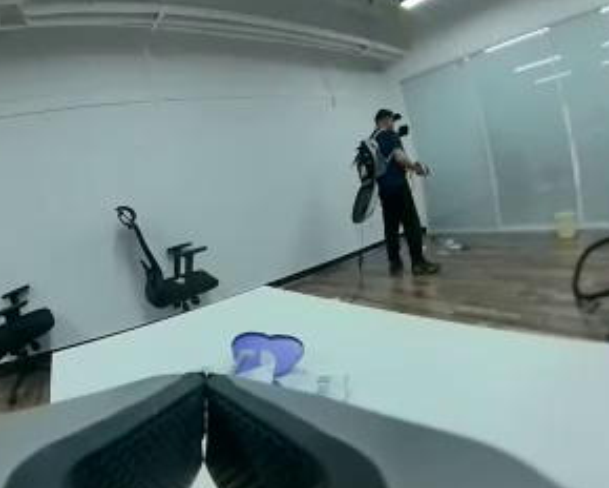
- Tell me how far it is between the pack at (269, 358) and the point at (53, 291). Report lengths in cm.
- 247 cm.
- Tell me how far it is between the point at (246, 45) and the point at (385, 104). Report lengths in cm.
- 245 cm.
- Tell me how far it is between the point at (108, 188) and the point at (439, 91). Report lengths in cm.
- 441 cm.
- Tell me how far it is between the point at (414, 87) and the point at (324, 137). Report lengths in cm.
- 184 cm.
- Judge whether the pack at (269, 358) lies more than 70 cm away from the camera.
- Nope.
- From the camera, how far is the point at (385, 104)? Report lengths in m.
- 4.79 m.
